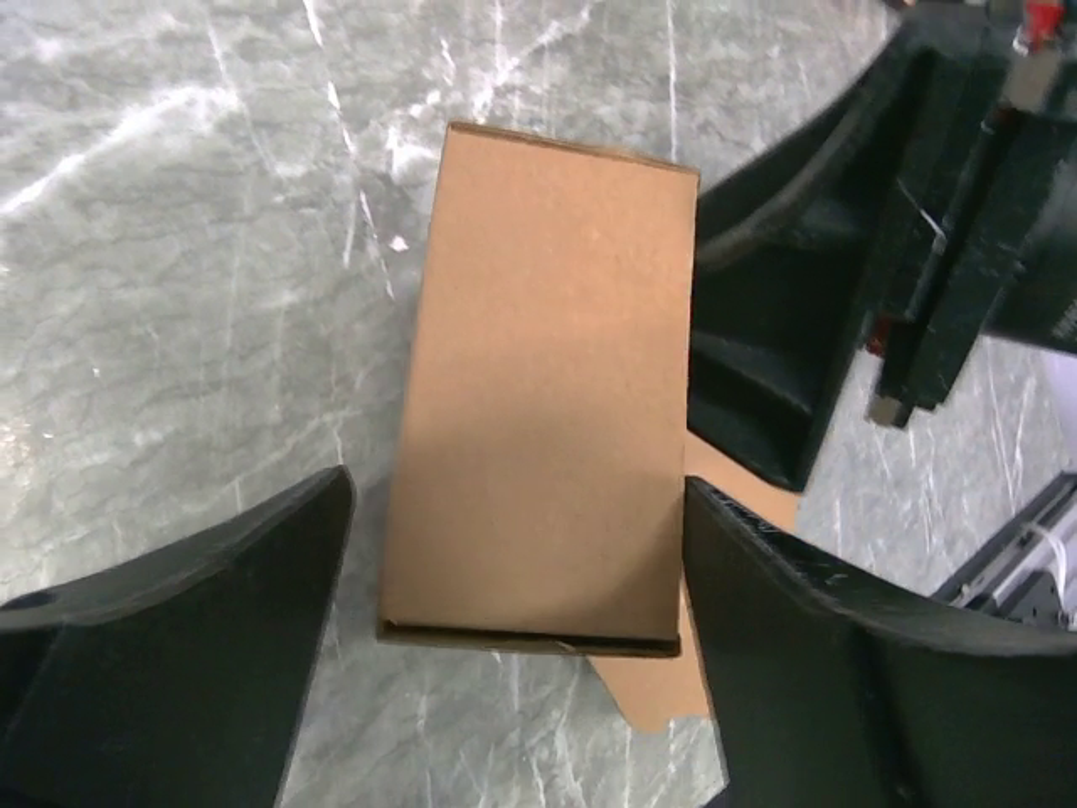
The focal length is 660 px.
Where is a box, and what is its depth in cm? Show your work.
Pixel: (535, 497)
Opposite edges: (527, 648), (561, 144)
Size in pixels = √((561 − 527)² + (648 − 144)²) = 505 px
Actual size ≈ 10.8 cm
Depth = focal length × actual size / size in pixels = 660 × 10.8 / 505 = 14.1 cm
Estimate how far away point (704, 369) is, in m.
0.17
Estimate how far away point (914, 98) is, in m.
0.11
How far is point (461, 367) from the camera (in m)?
0.14
